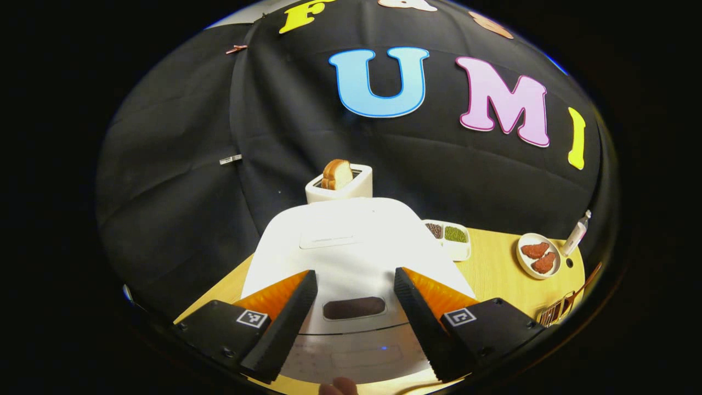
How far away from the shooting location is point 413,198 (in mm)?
564

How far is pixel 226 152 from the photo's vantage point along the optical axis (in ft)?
2.038

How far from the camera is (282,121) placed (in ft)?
1.883

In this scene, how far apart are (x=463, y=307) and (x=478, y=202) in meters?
0.535

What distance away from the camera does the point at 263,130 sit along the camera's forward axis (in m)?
0.619

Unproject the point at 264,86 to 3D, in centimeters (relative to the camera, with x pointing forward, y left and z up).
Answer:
(50.0, 35.9, 54.0)

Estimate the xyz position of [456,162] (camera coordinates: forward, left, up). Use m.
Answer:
(0.447, -0.313, 0.136)

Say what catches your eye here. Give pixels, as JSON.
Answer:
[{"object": "dark oval button", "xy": [354, 308]}, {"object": "white rice cooker", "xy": [351, 241]}, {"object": "white toaster", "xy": [338, 186]}]

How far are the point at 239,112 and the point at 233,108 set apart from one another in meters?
0.046

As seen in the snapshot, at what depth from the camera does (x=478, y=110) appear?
13.13 inches

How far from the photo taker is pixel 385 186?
58.1cm

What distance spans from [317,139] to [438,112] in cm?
41.0

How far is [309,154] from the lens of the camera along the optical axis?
2.032 ft

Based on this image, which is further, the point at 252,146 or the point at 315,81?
the point at 252,146

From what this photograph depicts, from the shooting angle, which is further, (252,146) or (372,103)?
(252,146)

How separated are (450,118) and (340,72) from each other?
37.4 centimetres

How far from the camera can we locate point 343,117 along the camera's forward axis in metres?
0.501

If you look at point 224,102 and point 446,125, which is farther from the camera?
point 224,102
